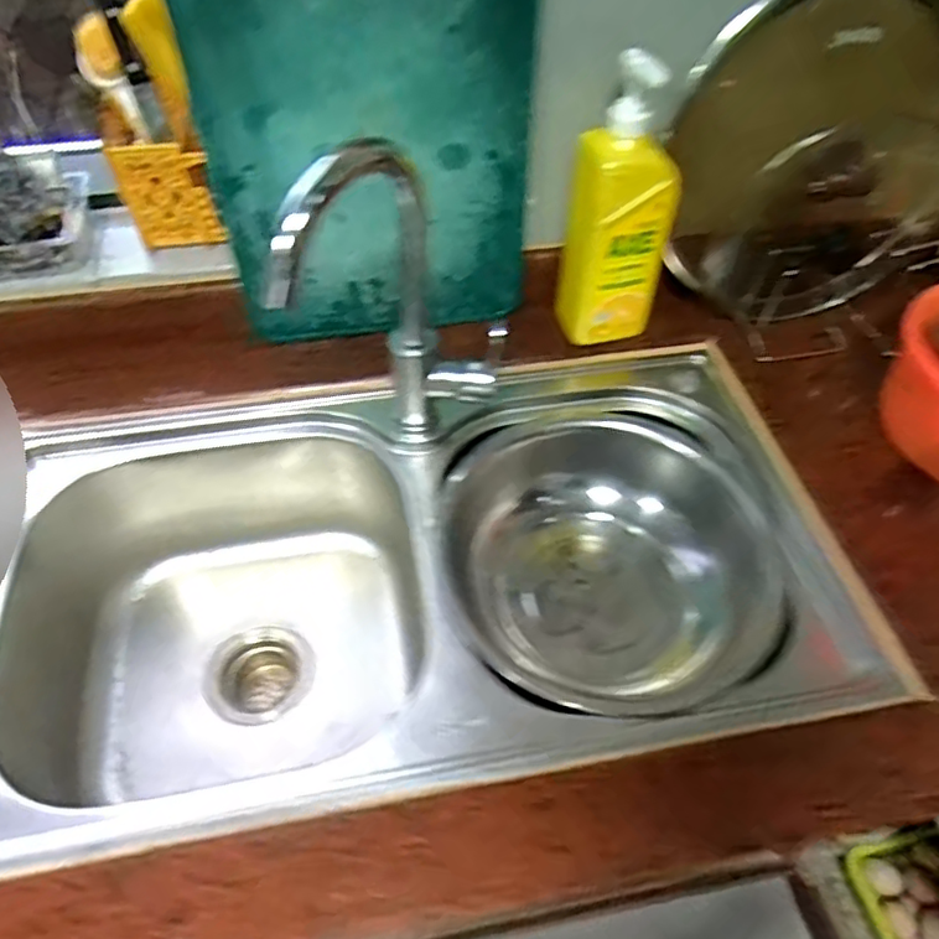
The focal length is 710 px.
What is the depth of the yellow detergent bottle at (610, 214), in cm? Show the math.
Edge pixels: (640, 47), (599, 344)
Real size ≈ 29.3 cm
Size in pixels = √((640 - 599)² + (344 - 47)²) = 300 px
Depth = focal length · real size / size in pixels = 710 · 29.3 / 300 = 69.3 cm
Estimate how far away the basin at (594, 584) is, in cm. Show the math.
Edge pixels: (446, 566), (784, 566)
Real size ≈ 34.6 cm
Size in pixels = 784 - 446 = 338 px
Depth = focal length · real size / size in pixels = 710 · 34.6 / 338 = 72.7 cm
